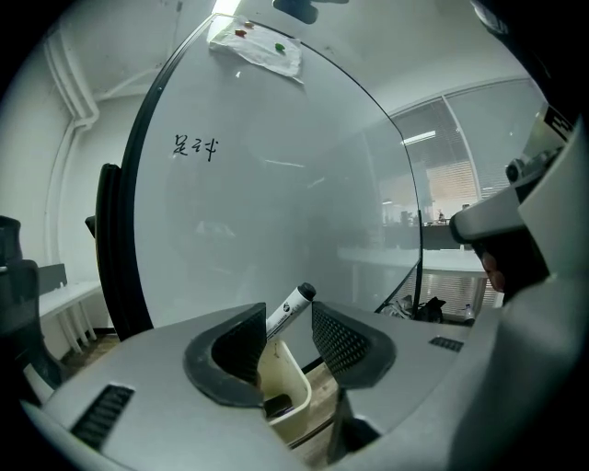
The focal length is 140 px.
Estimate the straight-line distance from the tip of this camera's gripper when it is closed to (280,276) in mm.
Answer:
62

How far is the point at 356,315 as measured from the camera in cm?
7.7

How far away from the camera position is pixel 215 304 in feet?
0.406

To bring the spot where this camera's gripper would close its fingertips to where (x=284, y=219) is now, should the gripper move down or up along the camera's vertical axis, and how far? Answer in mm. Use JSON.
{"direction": "up", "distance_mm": 75}

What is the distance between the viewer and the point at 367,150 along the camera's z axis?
32.3 cm

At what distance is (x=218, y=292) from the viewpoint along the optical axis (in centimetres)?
12.6

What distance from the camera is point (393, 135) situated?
0.553m

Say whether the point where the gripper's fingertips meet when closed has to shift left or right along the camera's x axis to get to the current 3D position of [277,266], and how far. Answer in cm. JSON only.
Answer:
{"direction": "left", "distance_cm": 2.7}

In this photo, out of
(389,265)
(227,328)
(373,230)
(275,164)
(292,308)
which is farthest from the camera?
(389,265)

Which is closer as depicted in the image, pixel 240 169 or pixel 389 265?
pixel 240 169

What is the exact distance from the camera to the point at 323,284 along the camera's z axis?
20.8cm

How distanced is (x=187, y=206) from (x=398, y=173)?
2.368 feet

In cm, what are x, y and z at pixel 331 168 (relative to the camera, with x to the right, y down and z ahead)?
(6.9, -12.1, 22.8)

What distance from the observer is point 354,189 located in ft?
0.874

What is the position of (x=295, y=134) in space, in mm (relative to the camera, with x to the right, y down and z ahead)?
(5, -157, 186)

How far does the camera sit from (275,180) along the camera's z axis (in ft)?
0.545

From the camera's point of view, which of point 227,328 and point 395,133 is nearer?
point 227,328

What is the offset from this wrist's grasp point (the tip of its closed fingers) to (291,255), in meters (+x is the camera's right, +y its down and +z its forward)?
(-0.010, -0.029, 0.066)

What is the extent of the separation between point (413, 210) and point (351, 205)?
2.252 ft

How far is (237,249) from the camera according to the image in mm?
140

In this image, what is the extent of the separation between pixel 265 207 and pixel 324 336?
14.1cm

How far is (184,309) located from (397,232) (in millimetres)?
576

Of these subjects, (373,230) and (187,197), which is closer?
(187,197)

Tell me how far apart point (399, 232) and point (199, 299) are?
1.954ft

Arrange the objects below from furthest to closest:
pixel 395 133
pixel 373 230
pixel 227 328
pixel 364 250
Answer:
pixel 395 133
pixel 373 230
pixel 364 250
pixel 227 328

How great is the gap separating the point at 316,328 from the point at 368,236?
256 millimetres

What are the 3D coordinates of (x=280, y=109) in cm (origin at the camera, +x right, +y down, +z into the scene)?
(-2.0, -19.8, 17.1)
